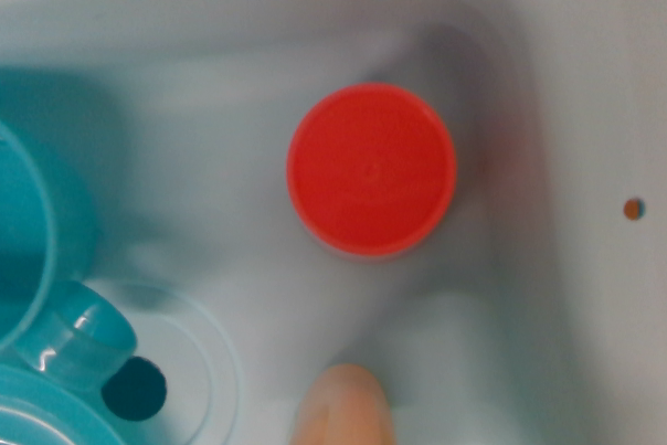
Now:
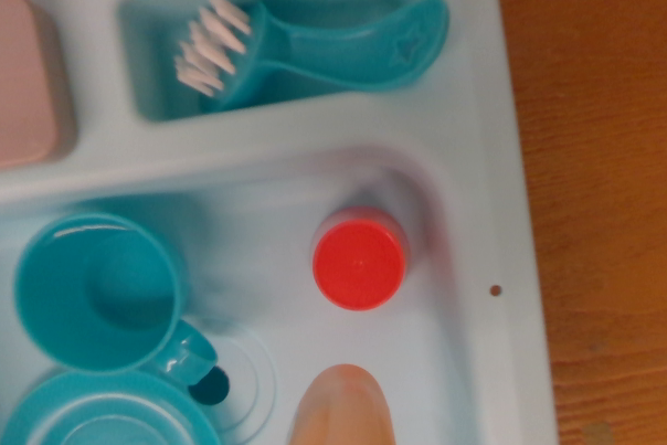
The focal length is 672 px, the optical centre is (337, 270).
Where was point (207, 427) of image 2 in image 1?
out of view
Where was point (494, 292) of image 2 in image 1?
[630, 212]
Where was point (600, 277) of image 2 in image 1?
out of view
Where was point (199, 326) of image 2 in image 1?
[113, 295]
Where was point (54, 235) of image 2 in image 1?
out of view
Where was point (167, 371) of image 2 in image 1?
[40, 365]
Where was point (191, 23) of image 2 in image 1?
out of view
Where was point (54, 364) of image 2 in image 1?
out of view
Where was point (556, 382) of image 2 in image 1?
hidden
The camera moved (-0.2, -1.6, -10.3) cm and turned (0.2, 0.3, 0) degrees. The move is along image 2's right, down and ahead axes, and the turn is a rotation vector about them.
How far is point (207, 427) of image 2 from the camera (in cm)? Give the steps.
Same point in image 1: out of view, so can't triangulate
Estimated depth ≈ 27.6 cm
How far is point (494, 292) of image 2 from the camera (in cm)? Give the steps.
Same point in image 1: (630, 212)
Lens distortion: small
Without the rotation = (630, 212) rotated by (-0.2, -0.3, 0) degrees = (626, 214)
Parallax in x = 626 − 494 = 132 px
Pixels from centre = 626 − 337 = 289 px
Depth = (focal length × move right − pixels from centre × move ahead) ÷ parallax = (672 × (-0.2) − 289 × (-10.3)) ÷ 132 = (-134.4 − (-2976.7)) ÷ 132 = 2842.3 ÷ 132 = 21.5 cm
